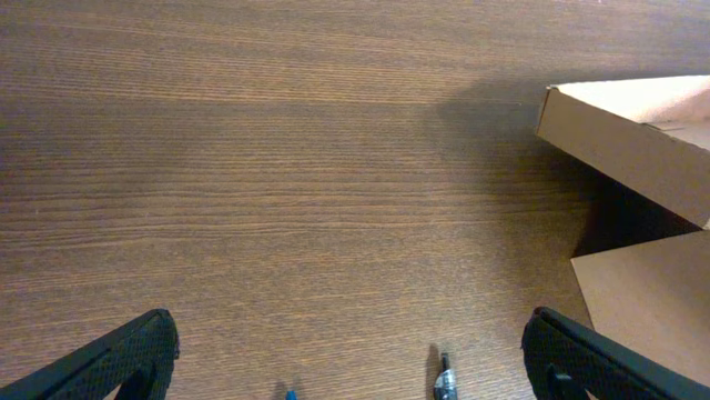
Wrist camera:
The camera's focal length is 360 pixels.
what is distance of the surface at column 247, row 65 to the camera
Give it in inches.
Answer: The surface at column 247, row 65 sits about 11.2 inches away.
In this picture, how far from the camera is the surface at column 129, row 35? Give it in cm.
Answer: 27.5 centimetres.
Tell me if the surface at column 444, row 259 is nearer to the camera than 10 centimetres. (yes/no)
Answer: No
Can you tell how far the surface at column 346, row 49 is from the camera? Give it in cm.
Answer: It's about 30.7 centimetres away.
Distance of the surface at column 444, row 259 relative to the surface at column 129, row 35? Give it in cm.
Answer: Approximately 29.4 centimetres.
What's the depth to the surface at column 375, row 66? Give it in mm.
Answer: Estimated at 306 millimetres.
